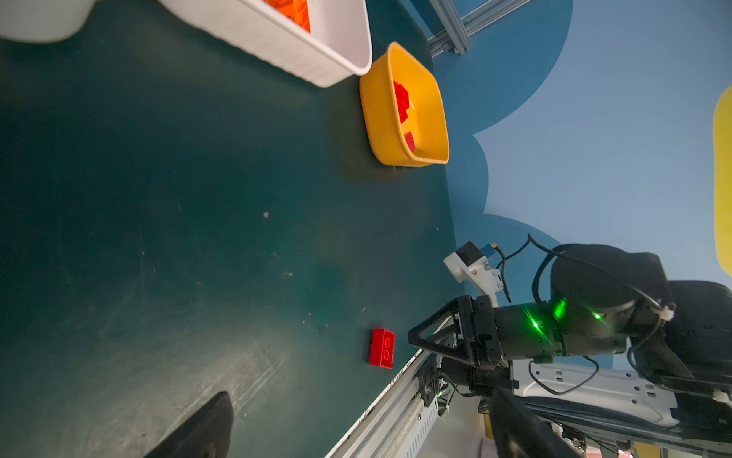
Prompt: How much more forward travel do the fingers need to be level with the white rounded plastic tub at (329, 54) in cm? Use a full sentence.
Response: The fingertips would come level with the white rounded plastic tub at (329, 54) after a forward move of 24.9 centimetres.

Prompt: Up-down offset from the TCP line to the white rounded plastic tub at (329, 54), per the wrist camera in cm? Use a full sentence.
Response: The TCP, moving up or down in the tool frame to center on the white rounded plastic tub at (329, 54), needs to go 13.1 centimetres up.

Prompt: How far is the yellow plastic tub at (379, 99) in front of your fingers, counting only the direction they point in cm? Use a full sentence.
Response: Moving straight along its axis, the tool tip reaches the level of the yellow plastic tub at (379, 99) after 36.3 centimetres.

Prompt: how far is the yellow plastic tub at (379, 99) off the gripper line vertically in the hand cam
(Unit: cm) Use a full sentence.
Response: From the hand camera's perspective, the yellow plastic tub at (379, 99) is offset from the gripper centerline by 9.5 centimetres up.

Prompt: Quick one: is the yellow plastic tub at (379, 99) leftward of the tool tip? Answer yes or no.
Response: no

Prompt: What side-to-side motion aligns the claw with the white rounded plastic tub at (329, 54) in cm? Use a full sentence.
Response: Seen from the wrist camera, the white rounded plastic tub at (329, 54) is offset from the fingertips by 3.3 centimetres left.

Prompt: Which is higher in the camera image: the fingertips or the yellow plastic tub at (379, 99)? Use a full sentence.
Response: The yellow plastic tub at (379, 99) is higher in the camera image.

